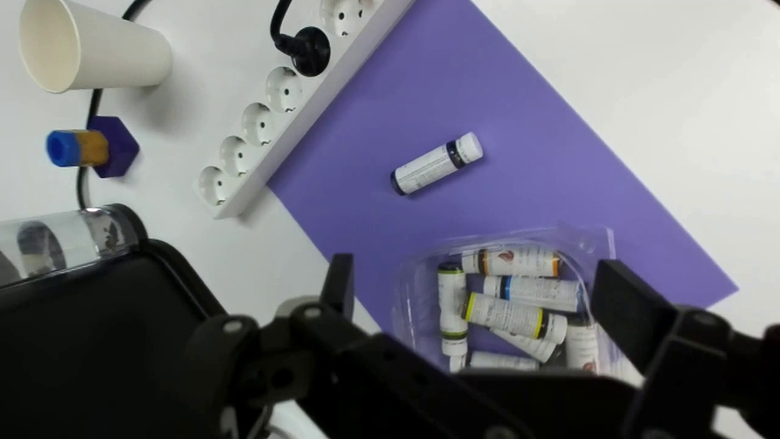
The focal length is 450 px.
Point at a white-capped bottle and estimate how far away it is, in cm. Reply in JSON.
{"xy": [534, 291], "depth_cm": 35.3}
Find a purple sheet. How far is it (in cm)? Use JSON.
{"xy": [448, 83], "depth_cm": 37.3}
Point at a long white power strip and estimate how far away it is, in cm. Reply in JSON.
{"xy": [356, 22], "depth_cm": 37.0}
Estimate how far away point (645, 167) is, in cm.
32.7
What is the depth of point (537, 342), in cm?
35.7
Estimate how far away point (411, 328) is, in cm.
41.6
